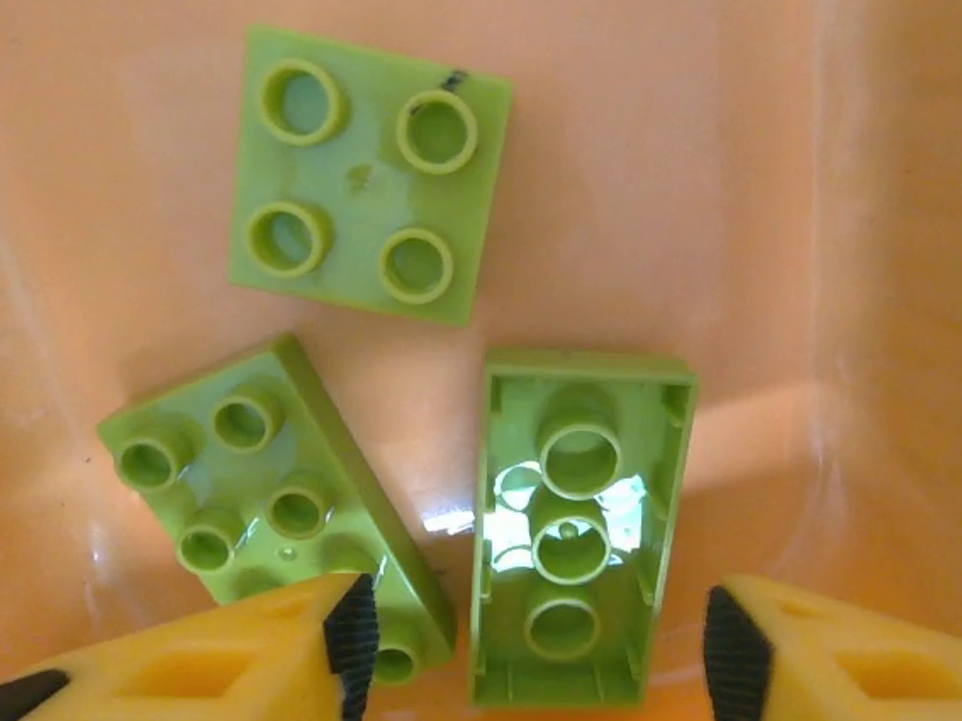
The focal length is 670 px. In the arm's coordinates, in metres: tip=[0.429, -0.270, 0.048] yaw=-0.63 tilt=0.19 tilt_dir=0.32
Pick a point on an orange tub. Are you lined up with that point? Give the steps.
Orange tub: at (915, 202)
Spot straight below the gripper: (529, 542)
Gap right in the picture ≈ 0.058 m
Gap up in the picture ≈ 0.052 m
Picture right, in the arm's axes = (cos(yaw), sin(yaw)) = (cos(-0.63), sin(-0.63)) = (0.808, -0.589)
Picture up, in the arm's axes = (-sin(yaw), cos(yaw)) = (0.589, 0.808)
Move = gap right * picture right + gap up * picture up = 0.058 * (0.808, -0.589) + 0.052 * (0.589, 0.808) = (0.077, 0.008) m
New position = tip + move = (0.429, -0.270) + (0.077, 0.008) = (0.506, -0.262) m
Length of the move = sqrt(0.077^2 + 0.008^2) = 0.077 m
Lined up (within 0.02 m)? 0.077 >= 0.02, so no
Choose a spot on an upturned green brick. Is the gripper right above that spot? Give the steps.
Upturned green brick: at (582, 518)
Spot straight below the gripper: (529, 542)
Gap right in the picture ≈ 0.009 m
Gap up in the picture ≈ 0.005 m
Picture right, in the arm's axes = (cos(yaw), sin(yaw)) = (cos(-0.63), sin(-0.63)) = (0.808, -0.589)
Picture up, in the arm's axes = (-sin(yaw), cos(yaw)) = (0.589, 0.808)
Move = gap right * picture right + gap up * picture up = 0.009 * (0.808, -0.589) + 0.005 * (0.589, 0.808) = (0.010, -0.001) m
New position = tip + move = (0.429, -0.270) + (0.010, -0.001) = (0.439, -0.271) m
Length of the move = sqrt(0.010^2 + (-0.001)^2) = 0.010 m
Lined up (within 0.02 m)? 0.010 < 0.02, so yes
